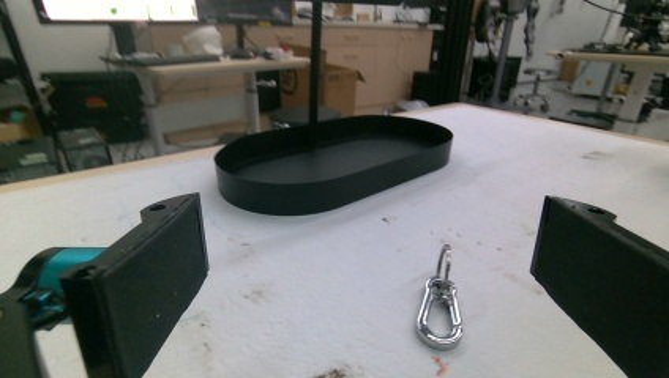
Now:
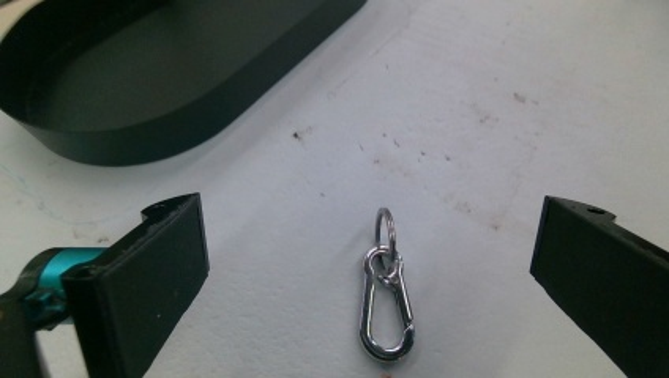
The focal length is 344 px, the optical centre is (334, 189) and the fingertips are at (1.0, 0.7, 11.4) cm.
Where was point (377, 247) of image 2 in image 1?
[436, 281]
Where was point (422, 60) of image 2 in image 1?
[483, 198]
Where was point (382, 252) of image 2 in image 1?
[440, 280]
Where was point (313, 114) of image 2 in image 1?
[398, 211]
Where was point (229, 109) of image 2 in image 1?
[342, 196]
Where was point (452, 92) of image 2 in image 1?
[505, 216]
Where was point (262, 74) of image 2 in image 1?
[368, 183]
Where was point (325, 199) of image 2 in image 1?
[401, 253]
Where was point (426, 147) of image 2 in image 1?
[482, 240]
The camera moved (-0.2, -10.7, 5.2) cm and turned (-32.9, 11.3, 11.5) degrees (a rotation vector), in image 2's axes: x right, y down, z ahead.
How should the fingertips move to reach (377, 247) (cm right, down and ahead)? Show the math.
In image 1: (436, 281)
Lens distortion: small
Without the rotation = (436, 281) rotated by (32.9, -11.3, -11.5) degrees = (362, 63)
Parallax in y = 63 - 247 = -184 px
Pixels from centre = 63 - 189 = -126 px
Depth = (focal length · move down - pixels from centre · move ahead) / parallax = (344 · (-10.7) - (-126) · 5.2) / (-184) = (-3680.8 - (-655.2)) / (-184) = -3025.6 / (-184) = 16.4 cm
Right of the camera = (x - centre x) · depth / focal length = (377 - 334) · 16.4 / 344 = 2.0 cm
Down from the camera = (y - centre y) · depth / focal length = (247 - 189) · 16.4 / 344 = 2.8 cm
Offset = (right, down, depth) - fingertips = (2.0, 2.8, 16.4) - (1.0, 0.7, 11.4) = (1.0, 2.1, 5.0) cm
Between the fingers? no
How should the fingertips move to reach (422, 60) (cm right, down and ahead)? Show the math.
In image 1: (483, 198)
Lens distortion: small
Without the rotation = (483, 198) rotated by (32.9, -11.3, -11.5) degrees = (404, -42)
Parallax in y = -42 - 60 = -102 px
Pixels from centre = -42 - 189 = -231 px
Depth = (focal length · move down - pixels from centre · move ahead) / parallax = (344 · (-10.7) - (-231) · 5.2) / (-102) = (-3680.8 - (-1201.2)) / (-102) = -2479.6 / (-102) = 24.3 cm
Right of the camera = (x - centre x) · depth / focal length = (422 - 334) · 24.3 / 344 = 6.2 cm
Down from the camera = (y - centre y) · depth / focal length = (60 - 189) · 24.3 / 344 = -9.1 cm
Offset = (right, down, depth) - fingertips = (6.2, -9.1, 24.3) - (1.0, 0.7, 11.4) = (5.2, -9.8, 12.9) cm
Between the fingers? no
